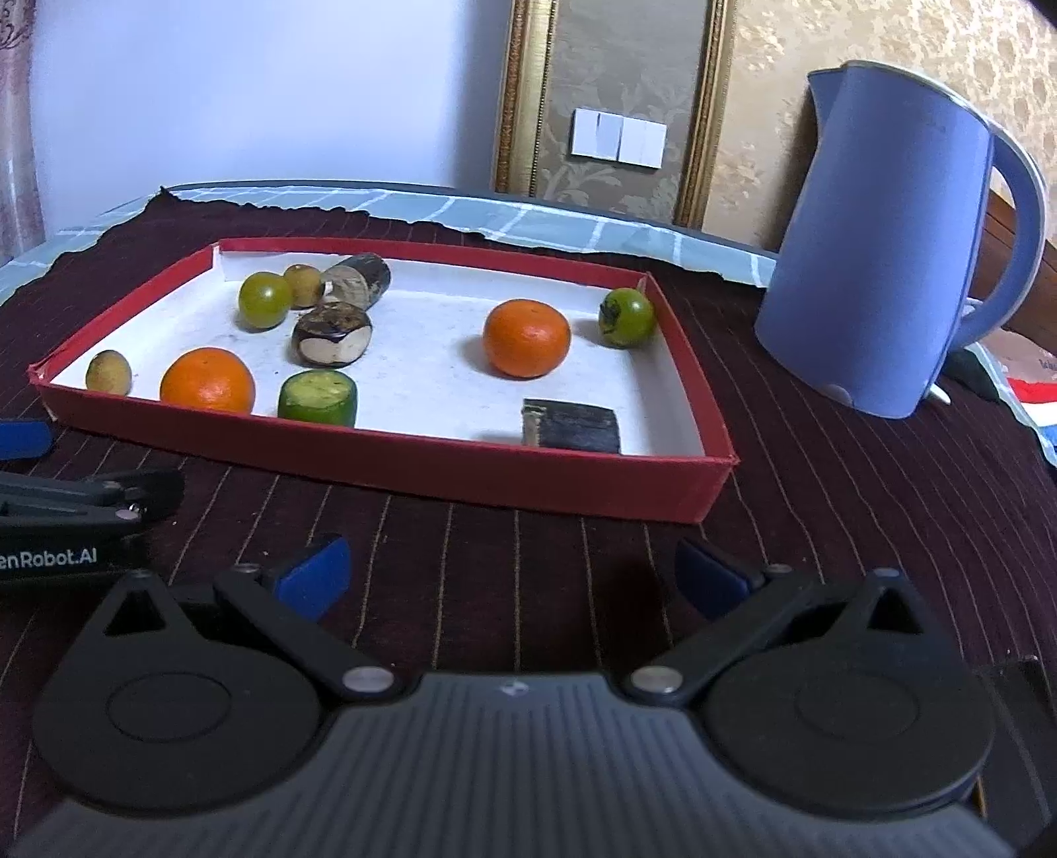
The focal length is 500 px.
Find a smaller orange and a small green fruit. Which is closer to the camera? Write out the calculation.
Smaller orange: at (526, 338), depth ~ 22.6 cm
Small green fruit: at (627, 317), depth ~ 26.4 cm
Depths: 22.6 < 26.4
Closer: smaller orange
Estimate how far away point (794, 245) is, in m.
0.29
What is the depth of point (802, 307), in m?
0.28
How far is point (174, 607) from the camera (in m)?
0.06
